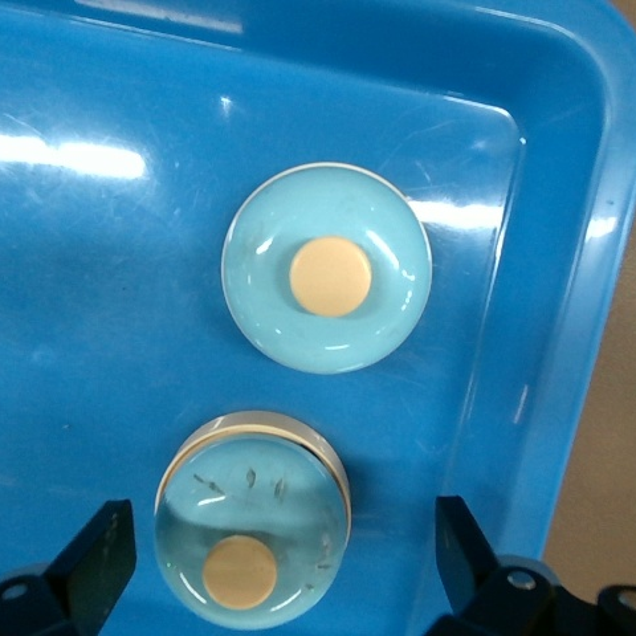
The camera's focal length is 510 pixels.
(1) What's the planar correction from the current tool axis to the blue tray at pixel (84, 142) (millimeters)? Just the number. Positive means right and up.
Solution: [-64, 116]
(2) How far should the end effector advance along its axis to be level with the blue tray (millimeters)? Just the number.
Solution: 12
